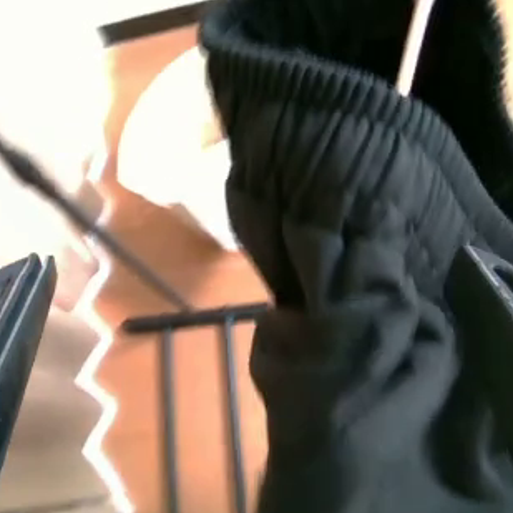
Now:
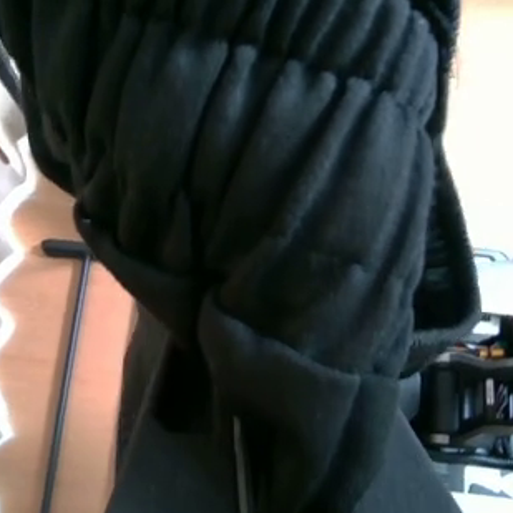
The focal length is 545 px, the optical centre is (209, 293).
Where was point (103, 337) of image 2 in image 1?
[198, 402]
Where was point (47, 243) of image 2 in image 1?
[128, 322]
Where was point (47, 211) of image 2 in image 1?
[123, 291]
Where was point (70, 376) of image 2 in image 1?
[175, 444]
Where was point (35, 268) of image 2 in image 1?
[123, 348]
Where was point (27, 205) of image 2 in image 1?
[104, 289]
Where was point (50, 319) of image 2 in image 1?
[146, 394]
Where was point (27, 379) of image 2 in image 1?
[135, 454]
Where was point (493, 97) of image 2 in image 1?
out of view
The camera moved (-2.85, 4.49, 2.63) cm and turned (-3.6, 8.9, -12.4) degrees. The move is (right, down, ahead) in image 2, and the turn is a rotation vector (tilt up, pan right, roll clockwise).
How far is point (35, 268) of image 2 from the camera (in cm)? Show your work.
Same point in image 1: (123, 348)
Lens distortion: small
With the camera's turn undone = (123, 348) rotated by (3.6, -8.9, 12.4) degrees = (28, 285)
Shift in y = 285 - 268 = 17 px
Pixels from centre = 285 - 293 = -8 px
Depth = (focal length · move down - pixels from centre · move ahead) / shift = (545 · 4.49 - (-8) · 2.63) / 17 = (2447.05 - (-21.04)) / 17 = 2468.09 / 17 = 145.2 cm
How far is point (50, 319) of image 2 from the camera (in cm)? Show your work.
Same point in image 1: (146, 394)
Lens distortion: small
With the camera's turn undone = (146, 394) rotated by (3.6, -8.9, 12.4) degrees = (42, 336)
Shift in y = 336 - 319 = 17 px
Pixels from centre = 336 - 293 = 43 px
Depth = (focal length · move down - pixels from centre · move ahead) / shift = (545 · 4.49 - 43 · 2.63) / 17 = (2447.05 - 113.09) / 17 = 2333.96 / 17 = 137.3 cm
